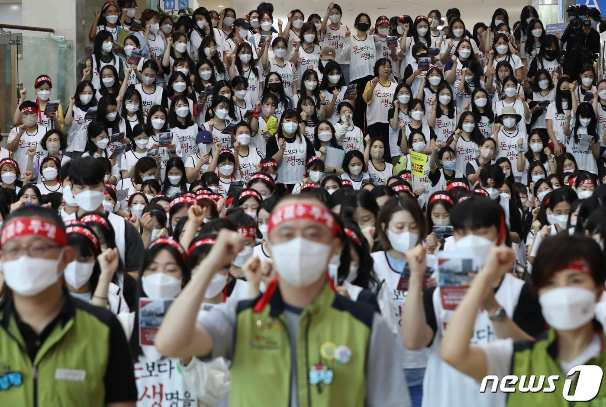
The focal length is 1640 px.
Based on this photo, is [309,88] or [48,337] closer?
[48,337]

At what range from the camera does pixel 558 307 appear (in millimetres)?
5387

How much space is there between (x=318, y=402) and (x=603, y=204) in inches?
209

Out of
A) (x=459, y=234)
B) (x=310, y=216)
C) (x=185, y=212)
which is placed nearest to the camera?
(x=310, y=216)

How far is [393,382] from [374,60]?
24.3 m

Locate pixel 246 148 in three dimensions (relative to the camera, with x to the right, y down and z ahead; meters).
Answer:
(-0.80, -0.79, 23.56)

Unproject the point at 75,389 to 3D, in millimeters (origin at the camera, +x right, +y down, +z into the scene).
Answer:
(-783, 643, 5660)

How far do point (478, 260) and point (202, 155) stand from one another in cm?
1686

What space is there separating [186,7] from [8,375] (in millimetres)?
31707

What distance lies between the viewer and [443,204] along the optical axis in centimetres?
1321

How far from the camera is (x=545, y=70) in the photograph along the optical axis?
29156mm

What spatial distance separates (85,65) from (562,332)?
23985mm

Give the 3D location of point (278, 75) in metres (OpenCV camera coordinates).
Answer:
(-0.40, -2.16, 27.53)

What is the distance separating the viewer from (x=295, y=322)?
18.4ft

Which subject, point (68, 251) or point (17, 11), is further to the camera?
point (17, 11)

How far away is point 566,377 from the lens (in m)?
5.49

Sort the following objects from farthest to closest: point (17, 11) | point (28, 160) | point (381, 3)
point (381, 3) → point (17, 11) → point (28, 160)

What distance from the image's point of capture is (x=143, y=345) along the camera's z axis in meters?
7.54

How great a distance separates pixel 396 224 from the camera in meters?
9.99

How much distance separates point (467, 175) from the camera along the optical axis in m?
24.6

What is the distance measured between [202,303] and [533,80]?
21506 mm

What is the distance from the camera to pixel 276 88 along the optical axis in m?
26.9

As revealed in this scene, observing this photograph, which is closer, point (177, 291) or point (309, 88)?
point (177, 291)
